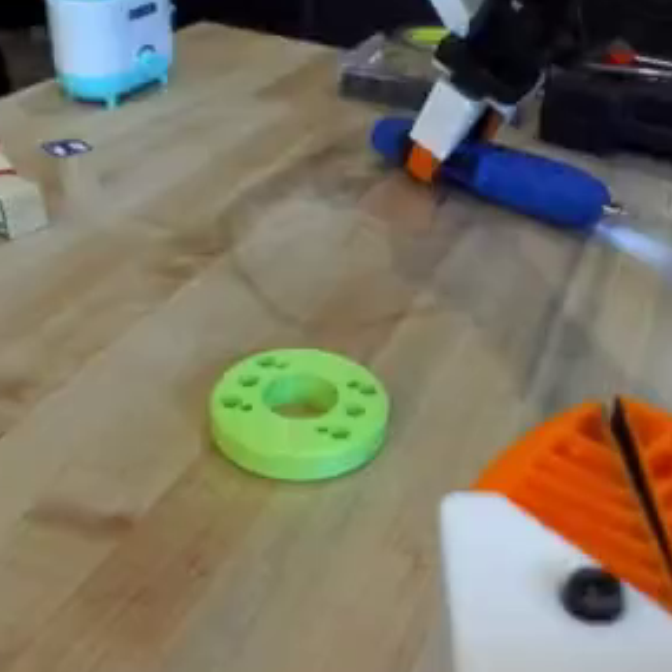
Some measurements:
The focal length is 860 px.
**What width must the gripper clear to close on the green disc in inches? Leave out the unit.**
3

**Can you measure the screwdriver at column 524, row 182 to the green disc at column 300, row 406 in inches? Leave out the unit.**
12

